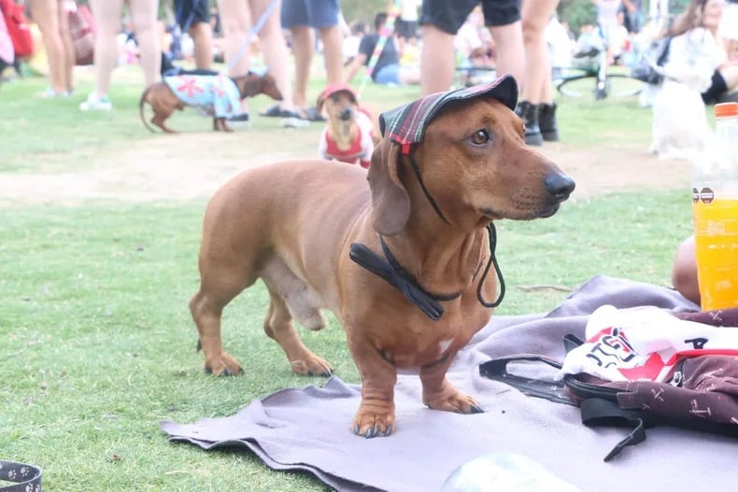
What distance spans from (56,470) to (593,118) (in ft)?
30.2

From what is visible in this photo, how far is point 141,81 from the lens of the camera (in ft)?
61.2

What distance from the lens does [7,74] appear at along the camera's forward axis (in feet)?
53.3

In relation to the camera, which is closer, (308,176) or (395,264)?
(395,264)

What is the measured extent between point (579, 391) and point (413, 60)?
66.3 feet

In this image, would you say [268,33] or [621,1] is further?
[621,1]

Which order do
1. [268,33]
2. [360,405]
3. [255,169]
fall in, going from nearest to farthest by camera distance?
[360,405] → [255,169] → [268,33]

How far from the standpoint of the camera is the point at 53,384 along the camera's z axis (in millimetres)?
3113

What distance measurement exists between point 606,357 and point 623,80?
15713 mm

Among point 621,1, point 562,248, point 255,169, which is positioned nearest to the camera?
point 255,169

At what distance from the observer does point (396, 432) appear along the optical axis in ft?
8.78

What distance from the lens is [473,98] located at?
241 centimetres

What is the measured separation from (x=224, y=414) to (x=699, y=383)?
138cm

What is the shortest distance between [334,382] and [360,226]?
23.7 inches

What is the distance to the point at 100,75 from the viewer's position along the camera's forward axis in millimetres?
10430

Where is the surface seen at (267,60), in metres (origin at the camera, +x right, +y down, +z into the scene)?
(-1.02, -1.87, 9.62)

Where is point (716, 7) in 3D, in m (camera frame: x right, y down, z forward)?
(3.36, -2.30, 9.23)

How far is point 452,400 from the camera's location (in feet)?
9.36

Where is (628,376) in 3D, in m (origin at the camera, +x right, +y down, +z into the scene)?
(0.74, 0.37, 2.71)

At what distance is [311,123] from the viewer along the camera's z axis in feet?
33.3

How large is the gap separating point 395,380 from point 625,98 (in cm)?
1179

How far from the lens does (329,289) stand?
2.95 m

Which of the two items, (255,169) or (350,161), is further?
(350,161)
